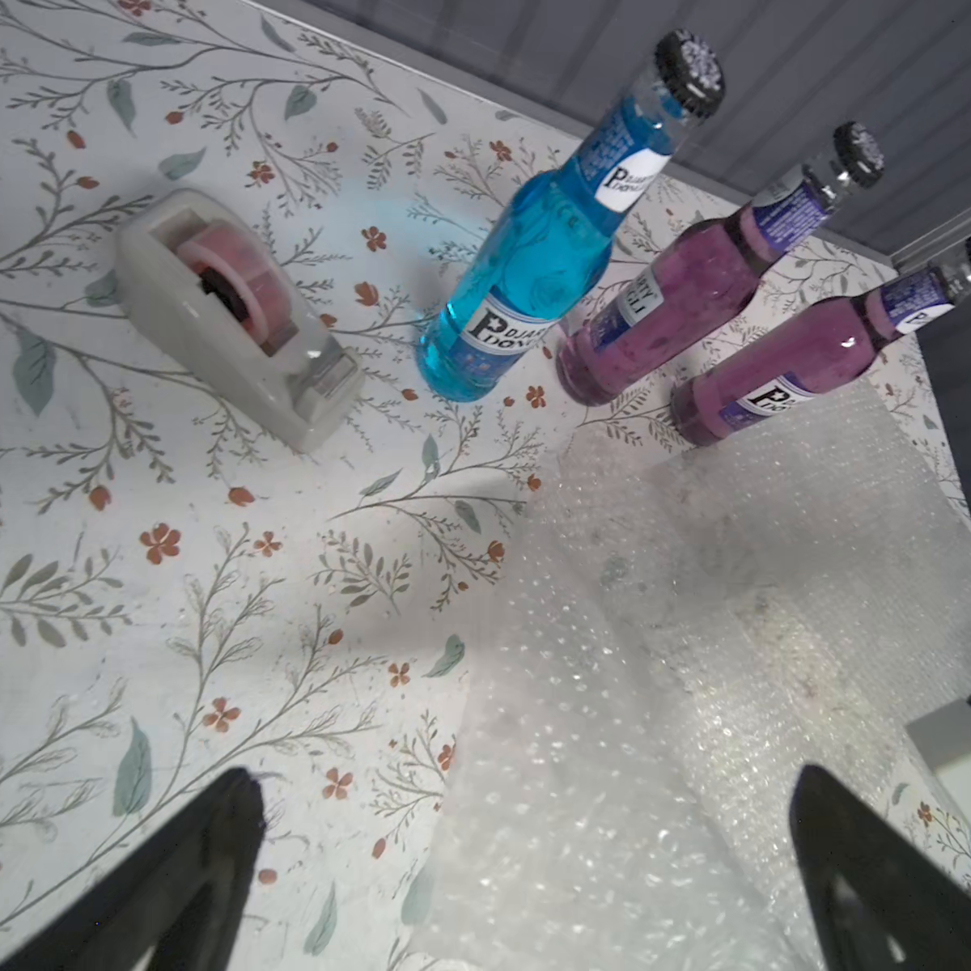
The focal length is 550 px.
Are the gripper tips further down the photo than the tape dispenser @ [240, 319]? yes
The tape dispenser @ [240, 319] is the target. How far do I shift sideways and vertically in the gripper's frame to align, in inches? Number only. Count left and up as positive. [5.2, 1.5]
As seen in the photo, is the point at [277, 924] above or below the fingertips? below
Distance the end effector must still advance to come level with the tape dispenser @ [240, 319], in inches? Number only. 7.9
